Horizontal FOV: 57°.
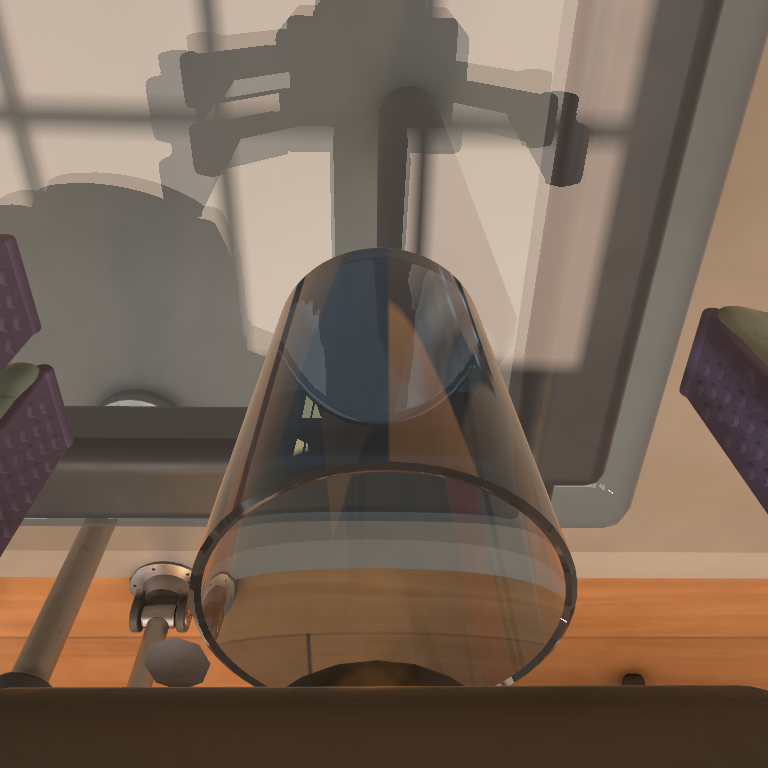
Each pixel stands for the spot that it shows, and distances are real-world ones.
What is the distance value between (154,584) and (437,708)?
2.924ft

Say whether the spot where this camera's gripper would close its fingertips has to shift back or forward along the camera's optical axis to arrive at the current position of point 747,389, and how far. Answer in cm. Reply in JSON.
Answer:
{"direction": "back", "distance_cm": 1.8}

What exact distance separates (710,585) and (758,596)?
72 millimetres

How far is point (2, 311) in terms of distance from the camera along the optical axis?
11.6 cm

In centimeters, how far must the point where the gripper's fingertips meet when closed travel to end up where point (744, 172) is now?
57.2

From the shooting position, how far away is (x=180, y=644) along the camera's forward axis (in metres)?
0.025

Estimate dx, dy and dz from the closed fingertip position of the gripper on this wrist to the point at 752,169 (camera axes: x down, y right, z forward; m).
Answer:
(-0.172, 0.310, 0.453)

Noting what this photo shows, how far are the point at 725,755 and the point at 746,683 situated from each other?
1.206m

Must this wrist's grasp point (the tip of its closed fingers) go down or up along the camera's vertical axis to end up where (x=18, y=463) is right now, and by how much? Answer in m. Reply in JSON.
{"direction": "down", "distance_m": 0.021}

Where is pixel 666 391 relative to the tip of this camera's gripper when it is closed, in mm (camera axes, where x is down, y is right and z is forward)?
(15, 288, 578)

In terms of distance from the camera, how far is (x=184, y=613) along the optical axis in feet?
2.680

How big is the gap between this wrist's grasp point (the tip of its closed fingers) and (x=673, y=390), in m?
0.649

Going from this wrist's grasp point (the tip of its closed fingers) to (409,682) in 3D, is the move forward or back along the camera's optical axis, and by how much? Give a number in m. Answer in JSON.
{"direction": "back", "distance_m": 0.107}

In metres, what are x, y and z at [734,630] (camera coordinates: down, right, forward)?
(0.335, 0.476, 0.955)

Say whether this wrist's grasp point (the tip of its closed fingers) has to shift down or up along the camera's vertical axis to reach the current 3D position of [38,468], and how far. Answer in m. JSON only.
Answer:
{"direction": "down", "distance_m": 0.022}

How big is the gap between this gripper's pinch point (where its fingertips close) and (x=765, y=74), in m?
0.559

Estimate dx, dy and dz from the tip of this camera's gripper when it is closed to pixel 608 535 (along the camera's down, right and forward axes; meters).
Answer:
(0.185, 0.266, 0.692)

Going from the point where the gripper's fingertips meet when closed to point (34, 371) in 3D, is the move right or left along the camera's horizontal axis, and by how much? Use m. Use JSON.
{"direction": "left", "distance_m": 0.062}

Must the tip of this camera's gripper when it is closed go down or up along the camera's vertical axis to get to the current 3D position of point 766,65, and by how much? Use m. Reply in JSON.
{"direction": "up", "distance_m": 0.238}

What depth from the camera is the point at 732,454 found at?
11.9 centimetres
